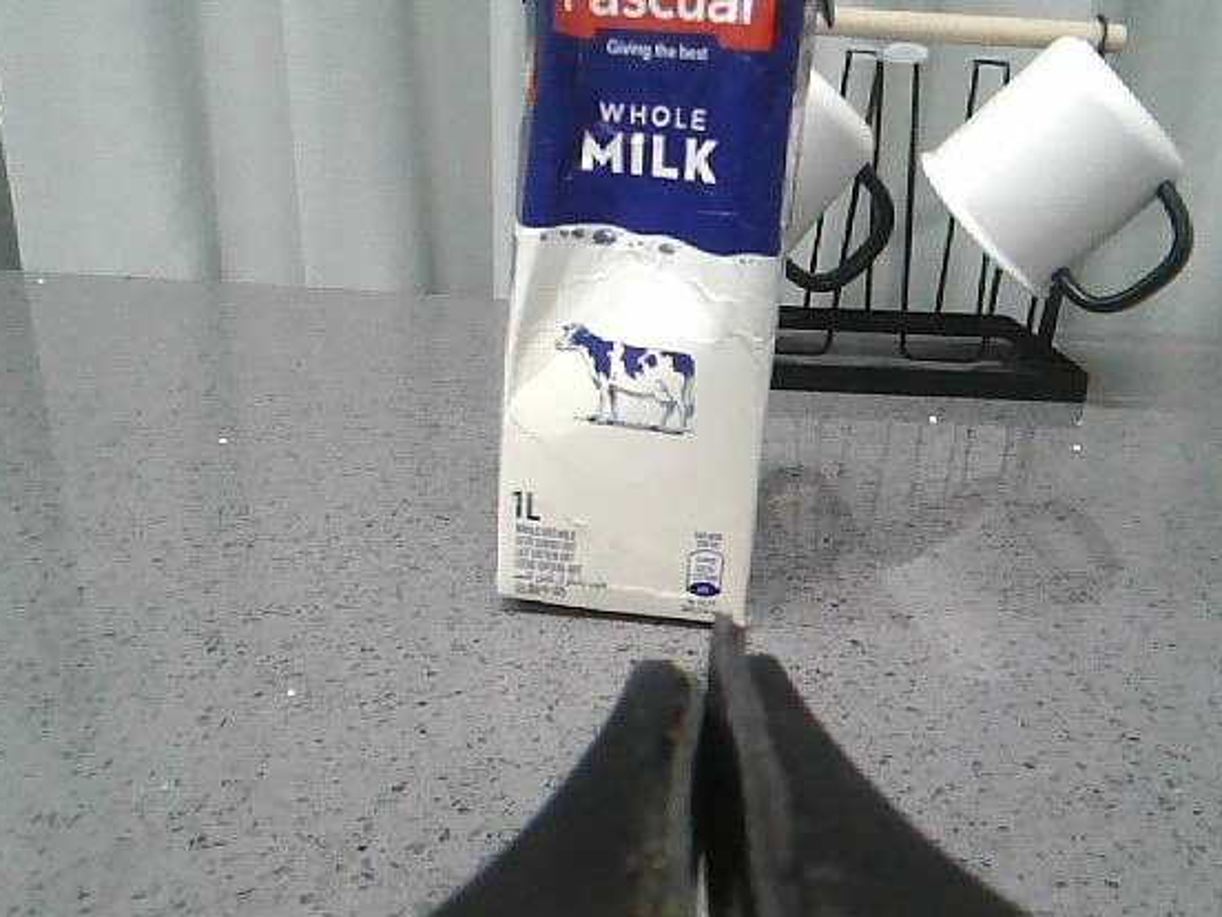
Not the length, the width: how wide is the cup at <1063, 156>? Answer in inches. 4.6 inches.
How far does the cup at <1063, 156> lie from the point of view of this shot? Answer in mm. 488 millimetres.
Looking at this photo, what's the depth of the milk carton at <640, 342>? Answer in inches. 11.4 inches.
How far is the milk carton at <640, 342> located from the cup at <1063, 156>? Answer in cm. 28.7 centimetres.
